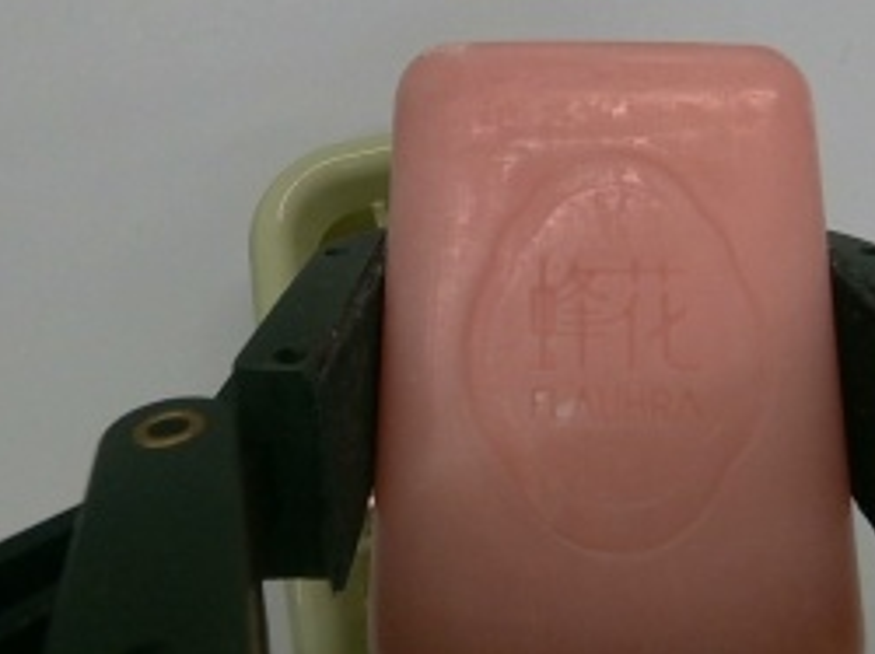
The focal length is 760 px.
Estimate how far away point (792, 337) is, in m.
0.076
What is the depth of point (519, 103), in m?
0.080
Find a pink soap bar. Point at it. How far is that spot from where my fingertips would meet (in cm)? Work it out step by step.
Where the fingertips would meet: at (579, 292), depth ≈ 11.4 cm
Pink soap bar: at (614, 477), depth ≈ 7.0 cm
Ahead = object depth - fingertip depth = 7.0 - 11.4 = -4.4 cm
Right of the fingertips ≈ 0.0 cm
Down from the fingertips ≈ 1.4 cm
Straight-line distance = √(ahead² + right² + down²) = √((-4.4)² + 0.0² + 1.4²) = 4.6 cm
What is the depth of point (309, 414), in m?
0.066
